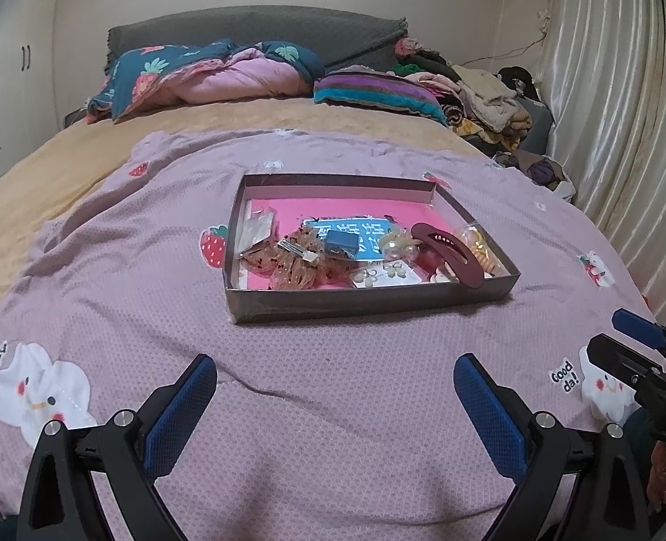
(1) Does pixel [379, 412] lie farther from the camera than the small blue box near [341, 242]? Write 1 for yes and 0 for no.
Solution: 0
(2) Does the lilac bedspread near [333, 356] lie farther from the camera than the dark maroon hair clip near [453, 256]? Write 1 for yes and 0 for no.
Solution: 0
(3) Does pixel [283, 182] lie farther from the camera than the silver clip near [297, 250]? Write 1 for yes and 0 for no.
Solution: 1
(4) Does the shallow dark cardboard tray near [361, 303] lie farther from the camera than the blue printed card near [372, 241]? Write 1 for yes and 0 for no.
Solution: 0
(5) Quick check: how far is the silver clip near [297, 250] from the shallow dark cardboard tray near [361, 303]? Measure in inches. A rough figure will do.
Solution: 3
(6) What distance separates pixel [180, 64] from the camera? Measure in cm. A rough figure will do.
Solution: 87
